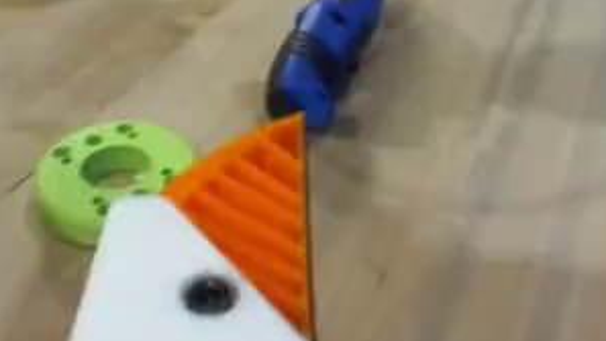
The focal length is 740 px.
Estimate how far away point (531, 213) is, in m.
0.414
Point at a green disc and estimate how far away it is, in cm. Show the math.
Location: (117, 160)
Edges: (43, 220), (159, 126)
Apparent size = sqrt((159 - 43)^2 + (220 - 126)^2) = 149 px
Actual size ≈ 8.5 cm
Distance = focal length * actual size / apparent size = 740 * 8.5 / 149 = 42.2 cm
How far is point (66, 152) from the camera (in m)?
0.420
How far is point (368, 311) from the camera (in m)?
0.357
